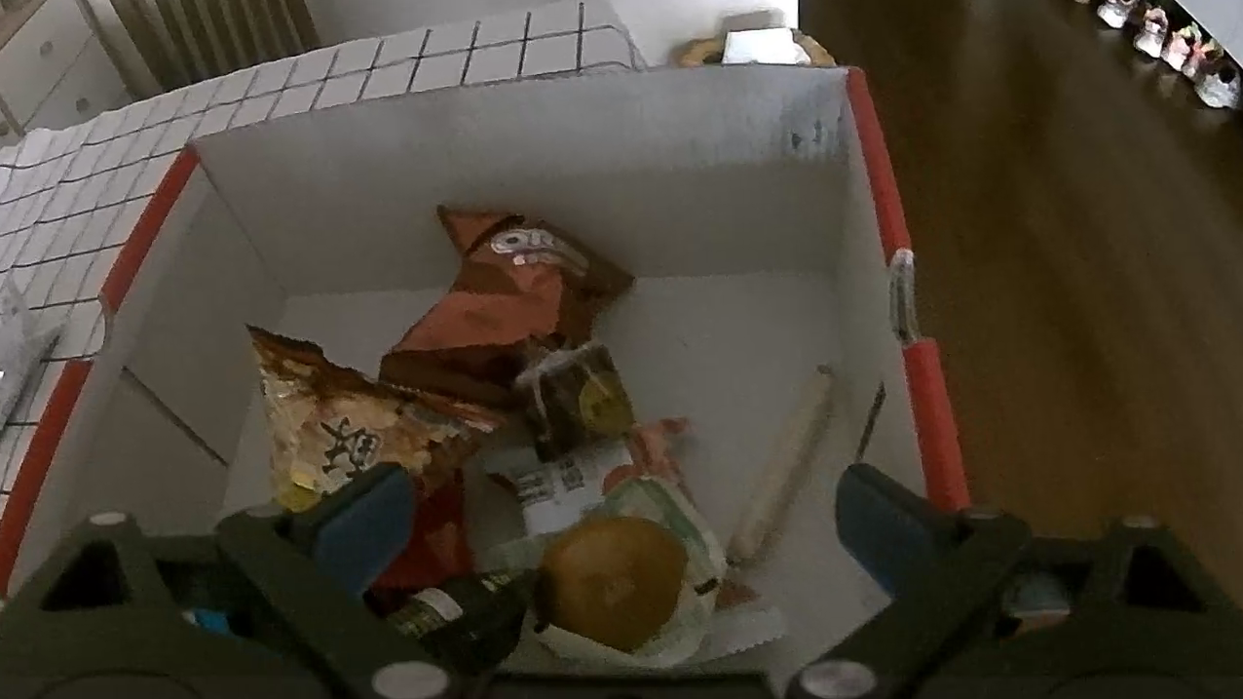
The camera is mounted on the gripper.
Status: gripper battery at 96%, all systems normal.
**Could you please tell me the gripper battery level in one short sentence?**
The gripper battery level is 96%.

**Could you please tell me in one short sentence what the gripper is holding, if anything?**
The gripper does not appear to be holding anything, as its jaws are open.

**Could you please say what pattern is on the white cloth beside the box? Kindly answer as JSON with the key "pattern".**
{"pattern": "grid of dark lines"}

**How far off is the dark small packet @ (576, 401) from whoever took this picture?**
9.2 inches.

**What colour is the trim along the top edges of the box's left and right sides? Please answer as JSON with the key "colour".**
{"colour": "red"}

